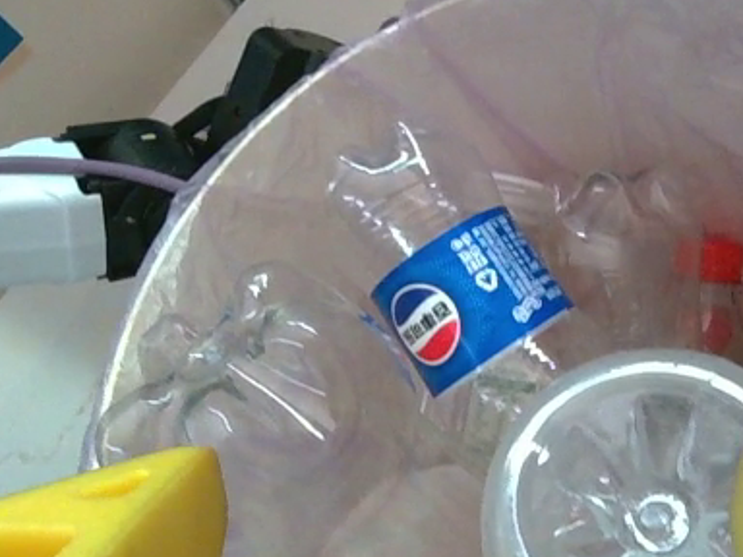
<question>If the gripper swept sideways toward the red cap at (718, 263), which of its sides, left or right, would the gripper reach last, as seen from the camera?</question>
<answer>right</answer>
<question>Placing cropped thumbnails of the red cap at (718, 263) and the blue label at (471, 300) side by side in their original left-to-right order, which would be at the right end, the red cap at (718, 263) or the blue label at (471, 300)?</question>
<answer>the red cap</answer>
